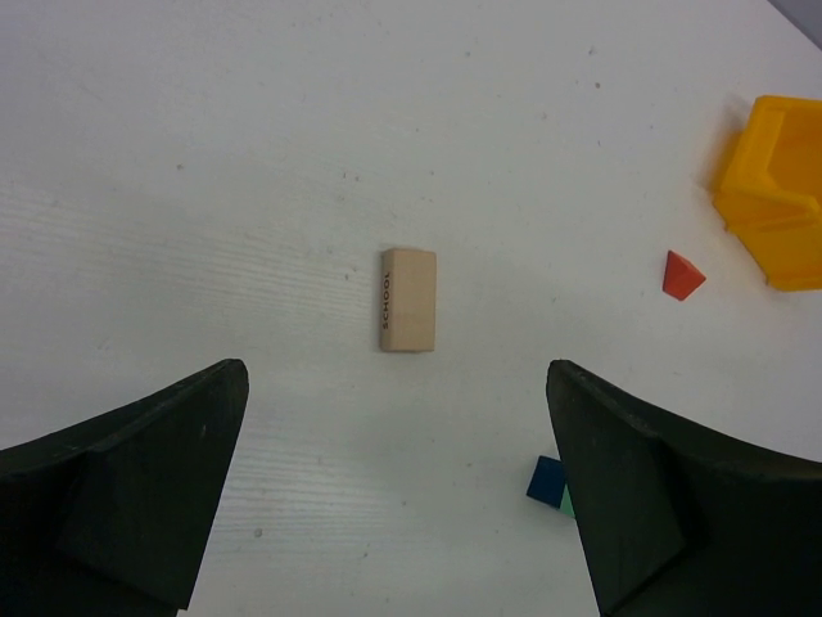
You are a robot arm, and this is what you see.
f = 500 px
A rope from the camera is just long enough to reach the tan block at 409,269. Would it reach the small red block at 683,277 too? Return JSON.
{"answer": "no"}
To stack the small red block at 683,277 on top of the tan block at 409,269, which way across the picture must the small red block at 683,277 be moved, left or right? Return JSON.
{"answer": "left"}
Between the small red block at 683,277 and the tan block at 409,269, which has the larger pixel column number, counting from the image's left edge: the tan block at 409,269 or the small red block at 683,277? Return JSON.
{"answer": "the small red block"}
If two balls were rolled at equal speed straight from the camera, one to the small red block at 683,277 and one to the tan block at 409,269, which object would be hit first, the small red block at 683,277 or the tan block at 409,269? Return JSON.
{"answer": "the tan block"}
